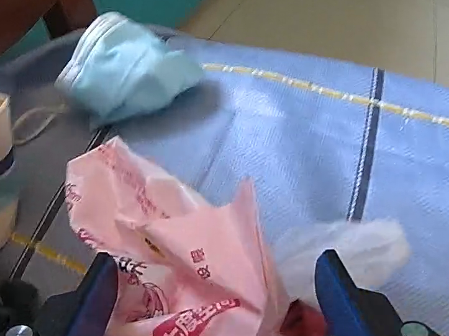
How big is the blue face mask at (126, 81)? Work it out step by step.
Actual span ≈ 6.7 cm
Opposite edges: (99, 126), (156, 34)
Apparent span = √((156 - 99)² + (126 - 34)²) = 108 px
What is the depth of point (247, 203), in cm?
10.9
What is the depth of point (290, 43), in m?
0.96
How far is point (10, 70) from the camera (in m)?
0.23
